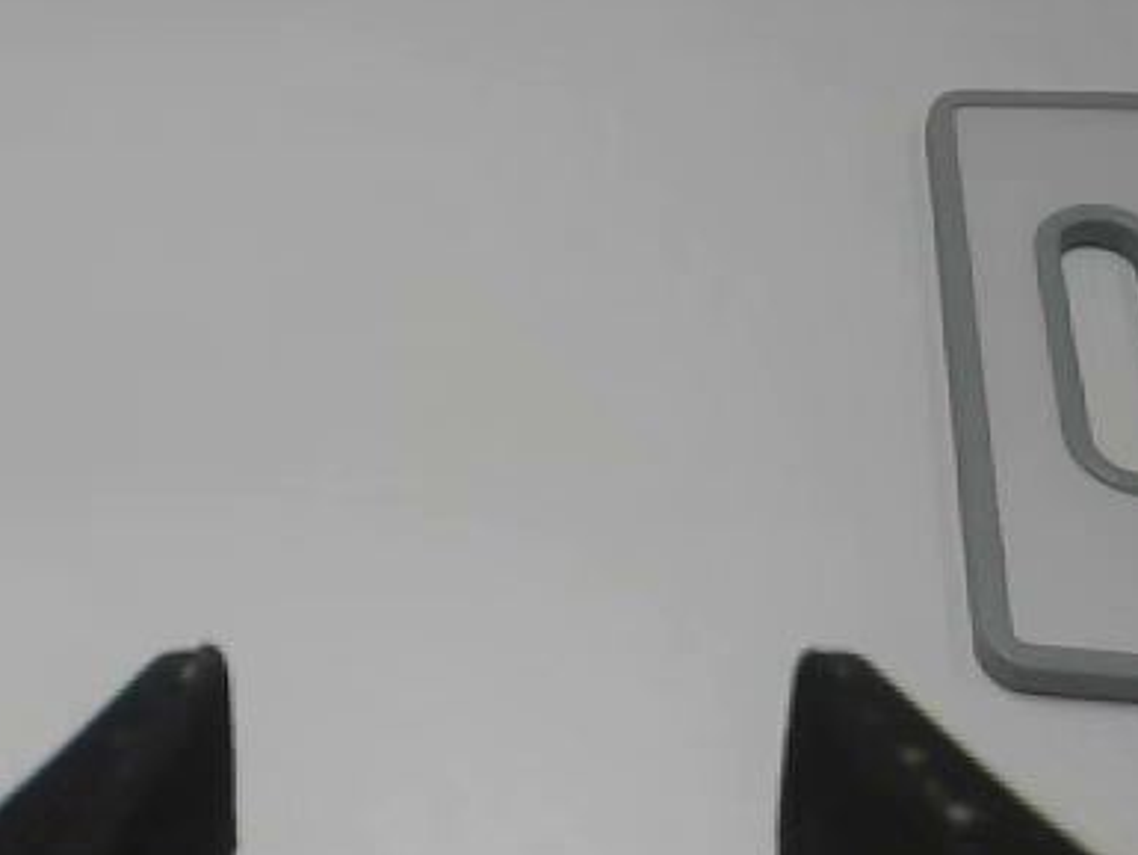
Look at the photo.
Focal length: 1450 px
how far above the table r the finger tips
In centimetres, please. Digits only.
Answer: 22.7
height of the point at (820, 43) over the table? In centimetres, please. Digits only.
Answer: 0.0
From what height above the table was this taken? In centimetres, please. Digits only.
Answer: 33.9
